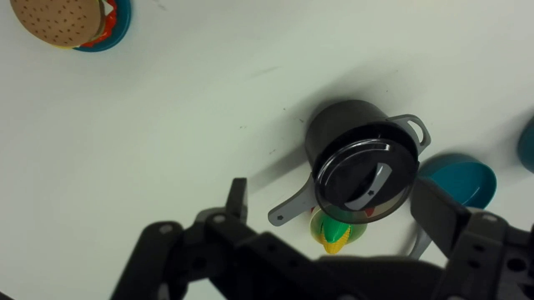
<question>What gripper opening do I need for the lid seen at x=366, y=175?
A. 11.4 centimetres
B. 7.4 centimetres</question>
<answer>A. 11.4 centimetres</answer>
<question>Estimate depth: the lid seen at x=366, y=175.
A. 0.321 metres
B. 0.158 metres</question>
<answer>A. 0.321 metres</answer>
